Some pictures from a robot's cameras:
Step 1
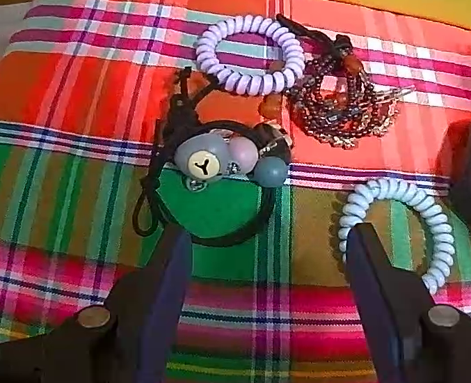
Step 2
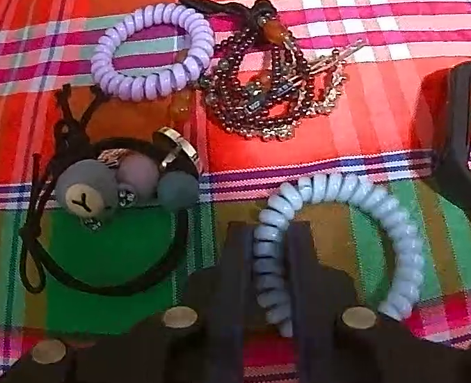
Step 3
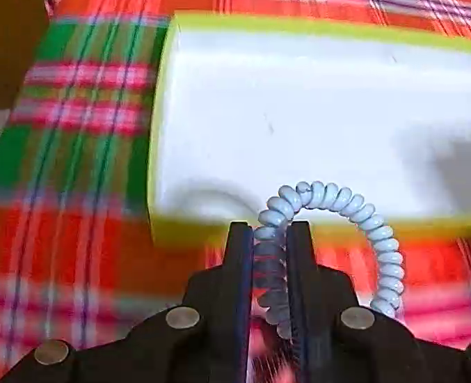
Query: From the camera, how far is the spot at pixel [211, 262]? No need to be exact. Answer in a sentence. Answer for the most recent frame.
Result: The estimated depth of the spot at pixel [211, 262] from the camera is 8 inches.
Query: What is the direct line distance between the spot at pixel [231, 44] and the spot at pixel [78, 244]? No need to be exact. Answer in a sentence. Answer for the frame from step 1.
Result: A straight line from the spot at pixel [231, 44] to the spot at pixel [78, 244] would be 5 inches long.
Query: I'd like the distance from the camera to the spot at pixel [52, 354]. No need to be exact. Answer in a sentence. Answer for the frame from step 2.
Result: The photo places the spot at pixel [52, 354] at a depth of 3 inches.
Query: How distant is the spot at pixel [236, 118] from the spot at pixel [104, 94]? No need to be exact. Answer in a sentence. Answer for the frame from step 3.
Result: A string stretched from the spot at pixel [104, 94] to the spot at pixel [236, 118] would measure 3 inches.
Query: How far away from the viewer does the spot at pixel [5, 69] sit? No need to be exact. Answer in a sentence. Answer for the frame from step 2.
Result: From where the picture was taken, the spot at pixel [5, 69] is about 7 inches away.
